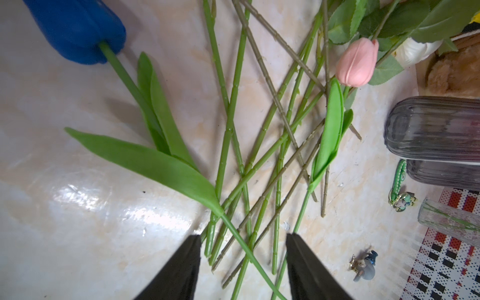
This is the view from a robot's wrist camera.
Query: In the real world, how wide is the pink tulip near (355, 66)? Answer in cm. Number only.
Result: 3.5
